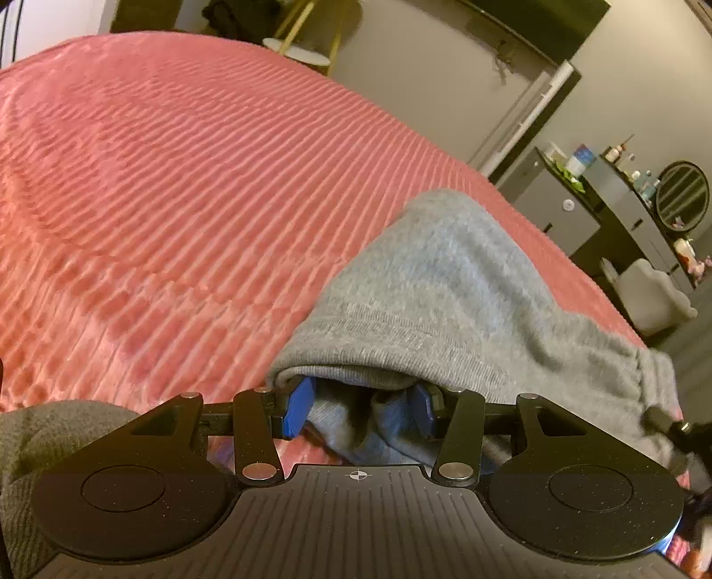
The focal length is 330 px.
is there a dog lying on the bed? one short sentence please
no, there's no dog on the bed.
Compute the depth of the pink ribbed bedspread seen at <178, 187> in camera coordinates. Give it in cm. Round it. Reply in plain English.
The camera sees the pink ribbed bedspread seen at <178, 187> at a depth of 23 centimeters.
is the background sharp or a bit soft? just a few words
a bit soft
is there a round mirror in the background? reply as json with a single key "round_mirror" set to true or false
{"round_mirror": true}
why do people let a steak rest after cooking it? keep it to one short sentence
resting helps the meat hold onto its juices when you cut it.
